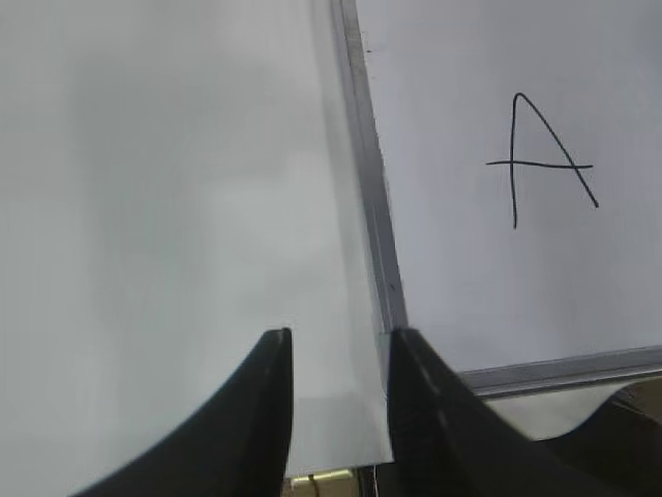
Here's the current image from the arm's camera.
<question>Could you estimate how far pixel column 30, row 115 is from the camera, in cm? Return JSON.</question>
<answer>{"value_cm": 36.9}</answer>
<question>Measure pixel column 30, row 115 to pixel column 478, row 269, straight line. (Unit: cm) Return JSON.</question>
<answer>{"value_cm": 33.4}</answer>
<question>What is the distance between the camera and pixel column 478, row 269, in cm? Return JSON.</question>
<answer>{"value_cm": 34.3}</answer>
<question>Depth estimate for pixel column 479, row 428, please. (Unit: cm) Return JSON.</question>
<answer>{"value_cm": 7.8}</answer>
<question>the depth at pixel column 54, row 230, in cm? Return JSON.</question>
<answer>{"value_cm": 35.1}</answer>
